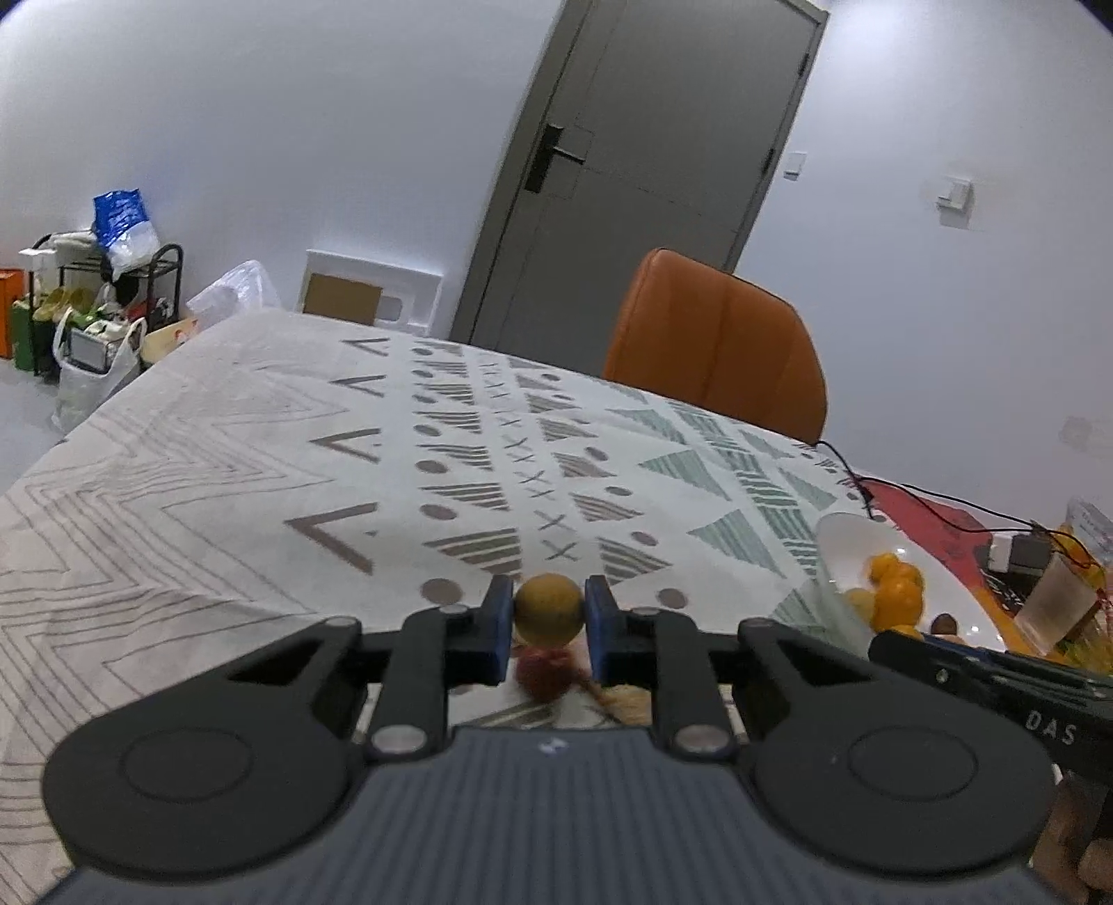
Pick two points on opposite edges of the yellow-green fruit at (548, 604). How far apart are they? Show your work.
Actual size ≈ 2.0 cm
Opposite edges: (548, 573), (548, 647)
Apparent size = 647 - 573 = 74 px
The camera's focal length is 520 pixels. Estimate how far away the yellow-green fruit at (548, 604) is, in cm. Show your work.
Distance from the camera = focal length * actual size / apparent size = 520 * 2.0 / 74 = 14.1 cm
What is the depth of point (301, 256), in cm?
145.6
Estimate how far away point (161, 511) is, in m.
0.192
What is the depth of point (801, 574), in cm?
33.9
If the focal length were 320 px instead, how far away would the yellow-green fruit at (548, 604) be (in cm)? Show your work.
Distance from the camera = focal length * actual size / apparent size = 320 * 2.0 / 74 = 8.6 cm
